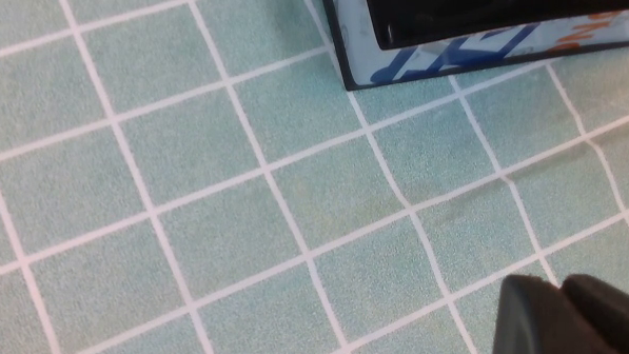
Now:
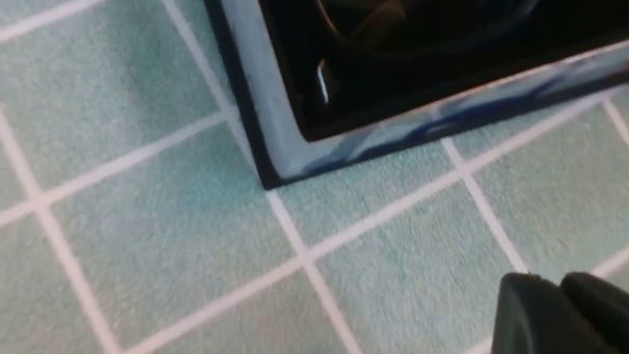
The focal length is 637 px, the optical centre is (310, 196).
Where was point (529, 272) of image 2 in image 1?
[493, 153]
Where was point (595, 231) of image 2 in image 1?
[534, 136]
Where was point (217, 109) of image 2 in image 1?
[323, 44]
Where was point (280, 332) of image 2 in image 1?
[351, 166]
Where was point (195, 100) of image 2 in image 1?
[311, 38]
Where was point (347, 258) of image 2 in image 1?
[390, 133]
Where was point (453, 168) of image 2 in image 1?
[454, 92]
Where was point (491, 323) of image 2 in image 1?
[469, 178]
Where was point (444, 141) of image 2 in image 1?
[449, 77]
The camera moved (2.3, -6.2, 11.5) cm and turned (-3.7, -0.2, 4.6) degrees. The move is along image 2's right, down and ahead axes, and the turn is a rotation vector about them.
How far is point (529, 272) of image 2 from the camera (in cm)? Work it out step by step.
Match in image 1: (493, 153)
Lens distortion: small
Without the rotation = (493, 153) rotated by (3.7, 0.2, -4.6) degrees = (491, 97)
Shift in y = 97 - 272 = -175 px
Pixels from centre = 97 - 196 = -99 px
Depth = (focal length * move down - pixels from centre * move ahead) / shift = (637 * (-6.2) - (-99) * 11.5) / (-175) = (-3949.4 - (-1138.5)) / (-175) = -2810.9 / (-175) = 16.1 cm
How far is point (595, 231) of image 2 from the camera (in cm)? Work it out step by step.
Match in image 1: (534, 136)
Lens distortion: small
Without the rotation = (534, 136) rotated by (3.7, 0.2, -4.6) degrees = (531, 76)
Shift in y = 76 - 231 = -155 px
Pixels from centre = 76 - 196 = -120 px
Depth = (focal length * move down - pixels from centre * move ahead) / shift = (637 * (-6.2) - (-120) * 11.5) / (-155) = (-3949.4 - (-1380)) / (-155) = -2569.4 / (-155) = 16.6 cm
